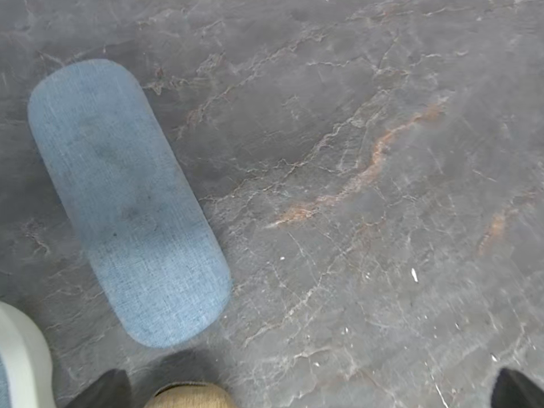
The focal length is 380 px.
Figure out the length of the blue fabric case near [118, 178]. [m] 0.158 m.
How far does the camera sit from the blue fabric case near [118, 178]? [m] 0.205 m.
